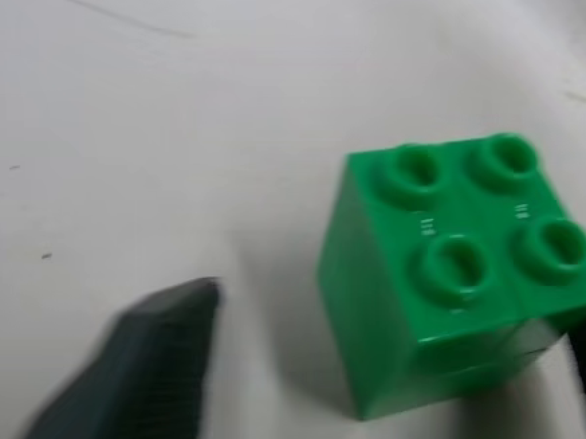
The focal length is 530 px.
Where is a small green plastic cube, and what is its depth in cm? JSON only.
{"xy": [456, 270], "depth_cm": 7.2}
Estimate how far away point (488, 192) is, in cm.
8.2
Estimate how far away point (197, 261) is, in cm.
10.5
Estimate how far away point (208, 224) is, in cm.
11.0
